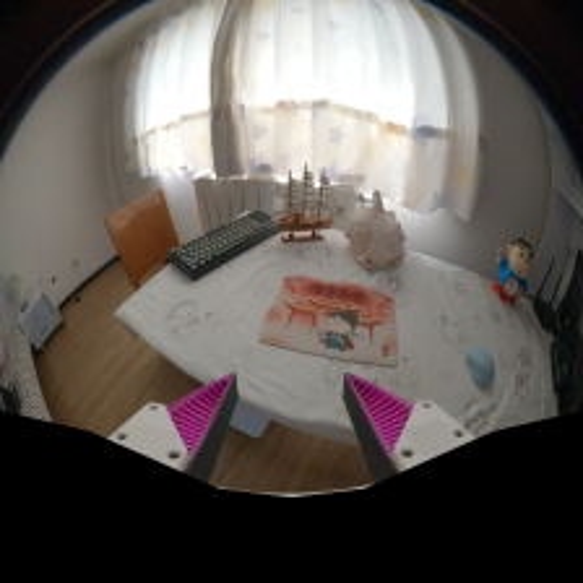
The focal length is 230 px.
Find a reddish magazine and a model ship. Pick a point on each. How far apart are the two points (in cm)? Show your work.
Reddish magazine: at (331, 318), depth: about 44.7 cm
Model ship: at (305, 204), depth: about 59.9 cm
Difference in the image plane: about 29.7 cm
Depth difference = 59.9 - 44.7 = 15.2 cm
Distance = sqrt(difference in the image plane^2 + depth difference^2) = sqrt(29.7^2 + 15.2^2) = 33.4 cm
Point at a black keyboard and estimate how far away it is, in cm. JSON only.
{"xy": [222, 243], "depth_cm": 58.7}
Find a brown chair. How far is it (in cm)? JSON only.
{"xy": [141, 235], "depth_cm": 86.1}
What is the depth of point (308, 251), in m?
0.636
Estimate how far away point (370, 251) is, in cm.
56.5
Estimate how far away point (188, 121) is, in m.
0.787
